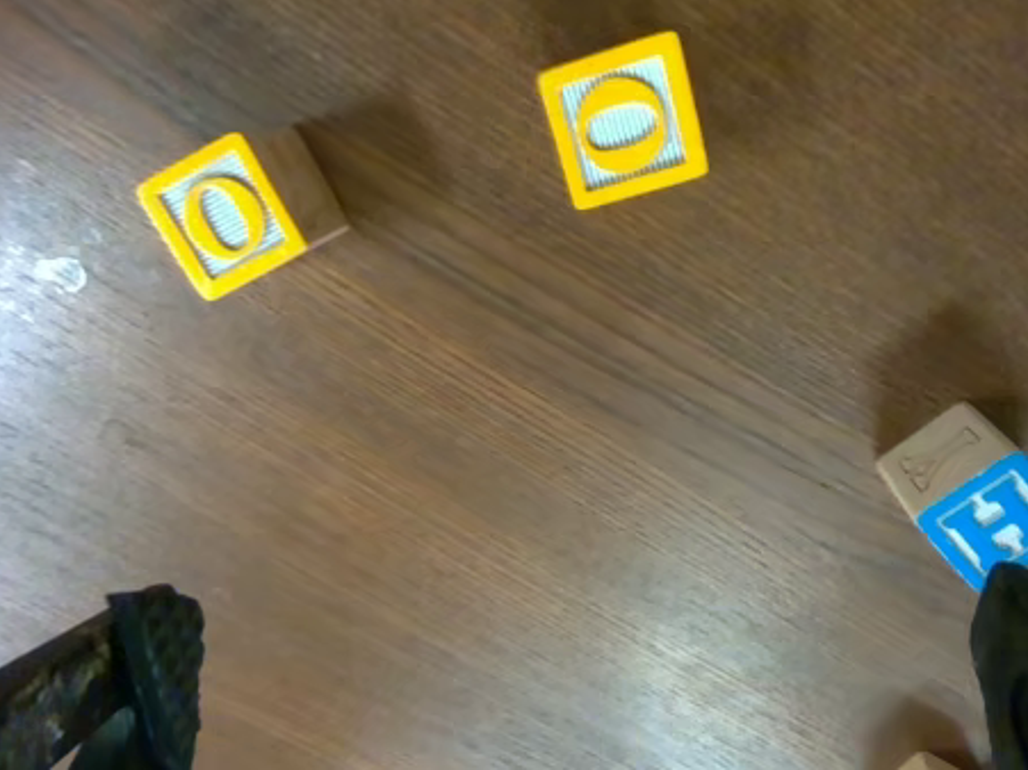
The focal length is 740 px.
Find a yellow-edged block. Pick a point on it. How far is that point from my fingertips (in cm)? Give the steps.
Where the fingertips would meet: at (556, 622), depth ≈ 9.5 cm
Yellow-edged block: at (621, 87), depth ≈ 15.4 cm
Forward = object depth - fingertip depth = 15.4 - 9.5 = 5.9 cm
Right of the fingertips ≈ 1.3 cm
Down from the fingertips ≈ -9.1 cm
Straight-line distance = sqrt(forward^2 + right^2 + down^2) = sqrt(5.9^2 + 1.3^2 + (-9.1)^2) = 10.9 cm
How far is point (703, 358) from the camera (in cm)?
20.5
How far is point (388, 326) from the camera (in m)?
0.209
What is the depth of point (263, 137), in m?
0.172
